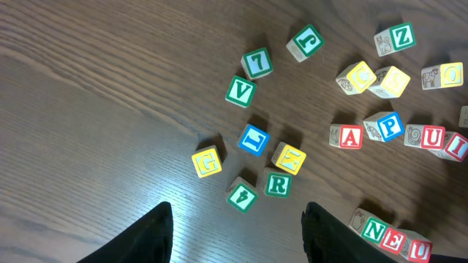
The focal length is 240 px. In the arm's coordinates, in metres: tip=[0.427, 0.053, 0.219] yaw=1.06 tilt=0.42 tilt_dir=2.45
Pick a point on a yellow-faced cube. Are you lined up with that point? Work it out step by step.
Yellow-faced cube: at (205, 157)
Where the gripper would land: (221, 148)
Offset right in the image ≈ -0.019 m
Offset up in the image ≈ -0.007 m
Image right, in the arm's axes = (cos(yaw), sin(yaw)) = (cos(1.06), sin(1.06)) = (0.489, 0.872)
Image up, in the arm's axes = (-sin(yaw), cos(yaw)) = (-0.872, 0.489)
Move = offset right * image right + offset up * image up = -0.019 * (0.489, 0.872) + (-0.007) * (-0.872, 0.489) = (-0.003, -0.020) m
New position = tip + move = (0.427, 0.053) + (-0.003, -0.020) = (0.424, 0.033) m
Length of the move = sqrt((-0.003)^2 + (-0.020)^2) = 0.02022 m
Lined up (within 0.02 m)? 0.02022 >= 0.02, so no
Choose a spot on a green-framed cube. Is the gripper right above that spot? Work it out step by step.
Green-framed cube: at (243, 88)
Where the gripper would land: (221, 148)
Offset right in the image ≈ 0.025 m
Offset up in the image ≈ 0.077 m
Image right, in the arm's axes = (cos(yaw), sin(yaw)) = (cos(1.06), sin(1.06)) = (0.489, 0.872)
Image up, in the arm's axes = (-sin(yaw), cos(yaw)) = (-0.872, 0.489)
Move = offset right * image right + offset up * image up = 0.025 * (0.489, 0.872) + 0.077 * (-0.872, 0.489) = (-0.055, 0.059) m
New position = tip + move = (0.427, 0.053) + (-0.055, 0.059) = (0.372, 0.112) m
Length of the move = sqrt((-0.055)^2 + 0.059^2) = 0.081 m
Lined up (within 0.02 m)? 0.081 >= 0.02, so no
